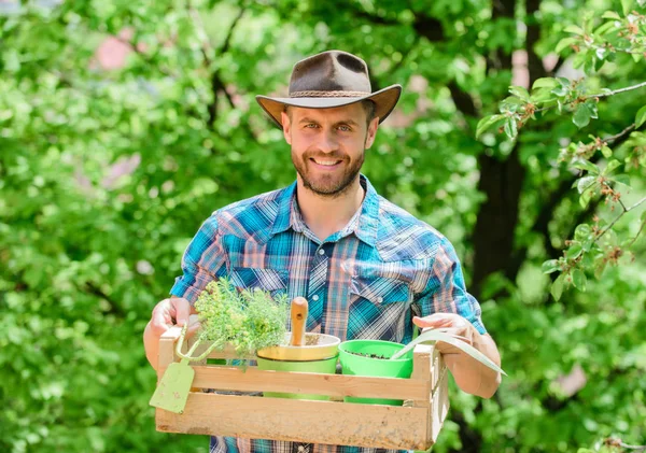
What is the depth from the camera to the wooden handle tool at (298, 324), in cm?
257.9
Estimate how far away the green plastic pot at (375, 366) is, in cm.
257.1
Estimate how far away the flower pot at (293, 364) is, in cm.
257.5
